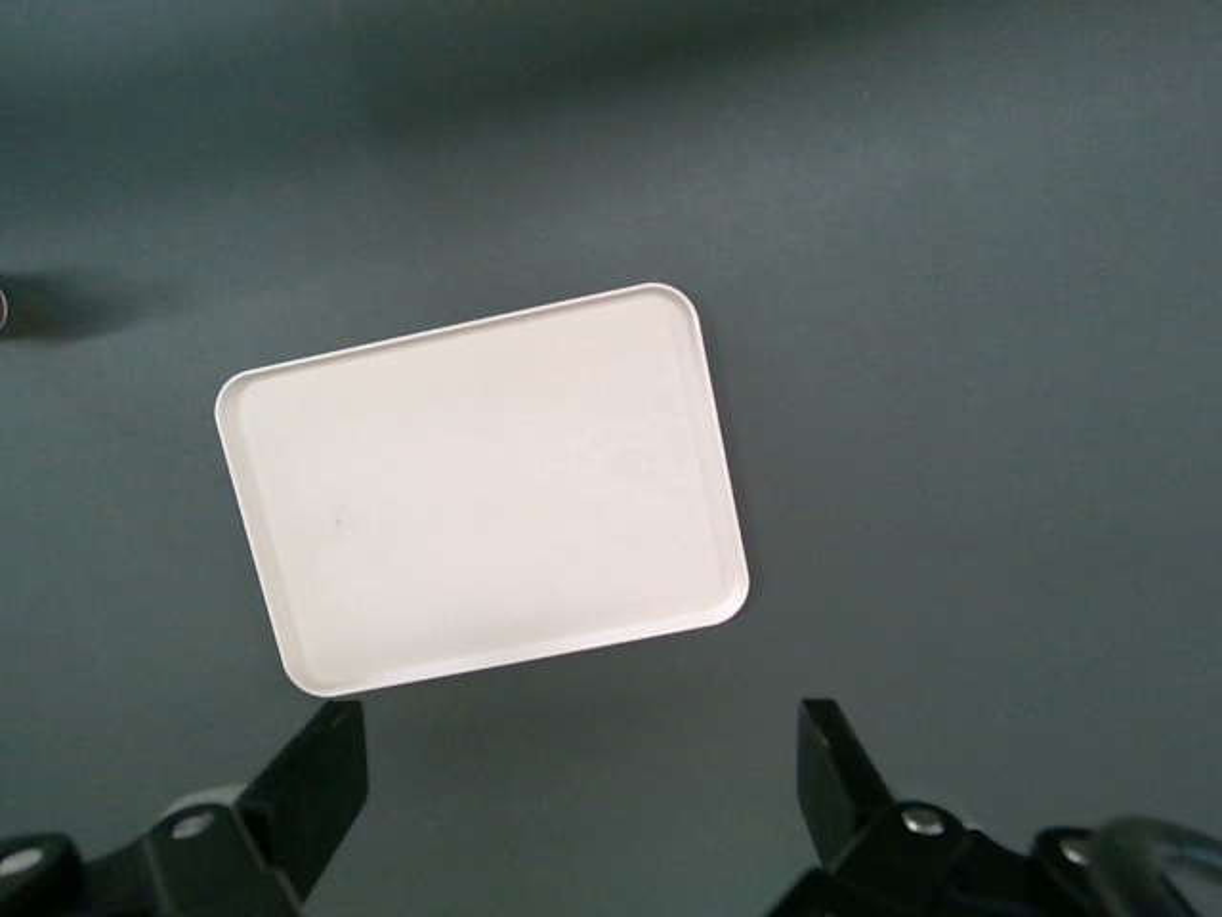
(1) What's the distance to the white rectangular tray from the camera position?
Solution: The white rectangular tray has a depth from the camera of 575 millimeters.
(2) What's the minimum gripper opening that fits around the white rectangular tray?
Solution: The white rectangular tray has a width of 267 millimeters.
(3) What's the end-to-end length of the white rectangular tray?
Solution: The longest measurement of the white rectangular tray is around 382 millimeters.
